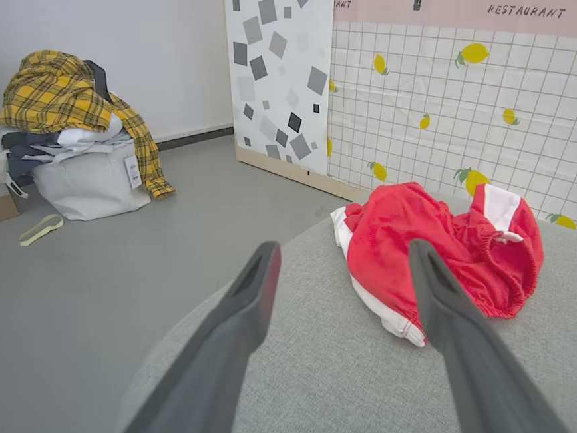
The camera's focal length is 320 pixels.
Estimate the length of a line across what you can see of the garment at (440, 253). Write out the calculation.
Real size ~ 20.8 cm
Edge pixels: (352, 282), (535, 223)
Apparent size = sqrt((535 - 352)**2 + (282 - 223)**2) = 192 px
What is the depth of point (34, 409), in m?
0.594
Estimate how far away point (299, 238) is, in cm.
42.3
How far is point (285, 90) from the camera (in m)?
1.275
